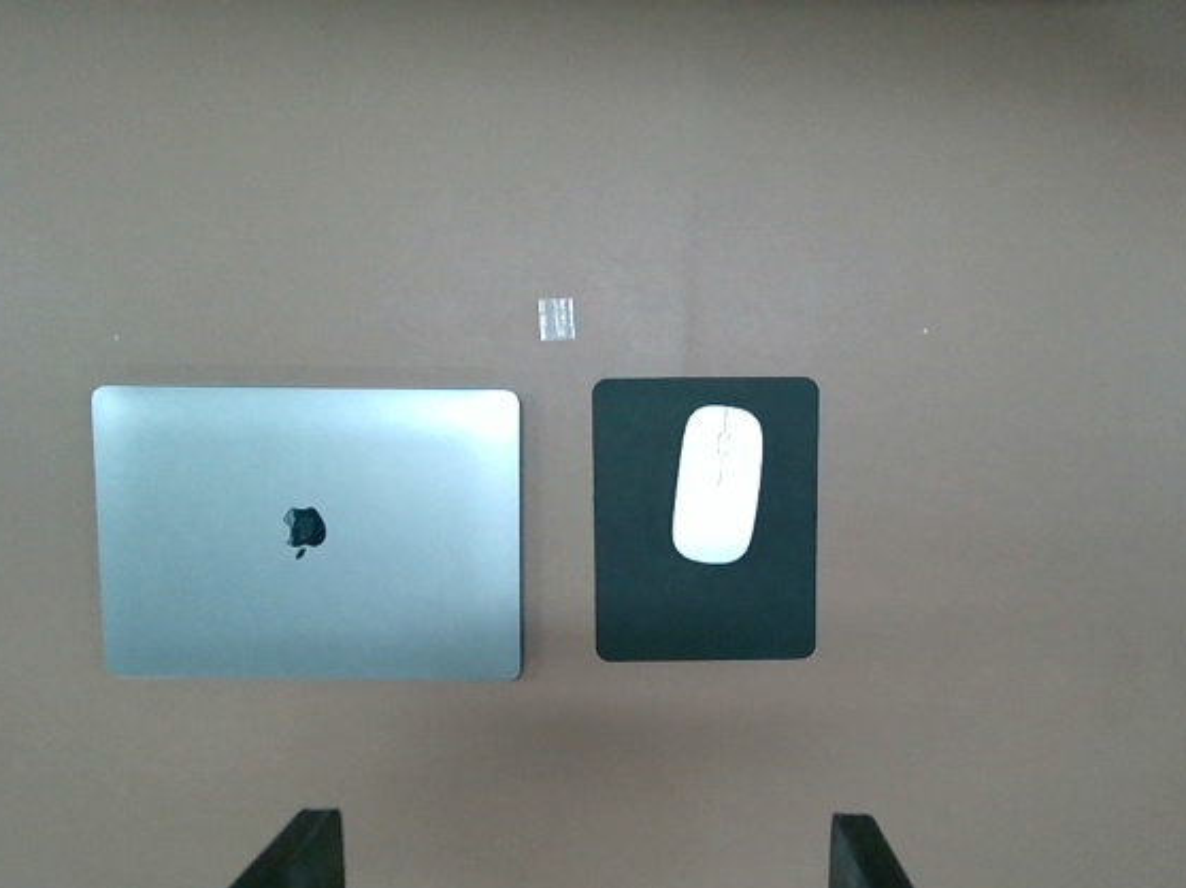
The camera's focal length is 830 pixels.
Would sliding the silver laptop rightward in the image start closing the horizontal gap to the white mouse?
yes
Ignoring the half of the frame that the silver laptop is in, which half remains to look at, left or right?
right
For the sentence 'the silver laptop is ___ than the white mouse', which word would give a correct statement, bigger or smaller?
bigger
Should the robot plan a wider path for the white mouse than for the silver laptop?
no
